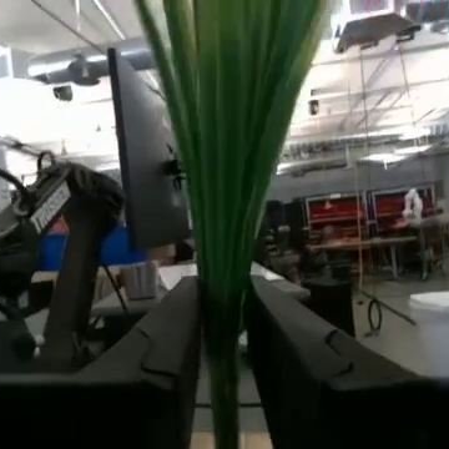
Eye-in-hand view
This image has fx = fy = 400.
Operator: The distance from the gripper fingertips to the stems at 227,187 is what? (Unit: cm) Reply in plain English.
Robot: The stems at 227,187 lies roughly 3.6cm from the fingertips.
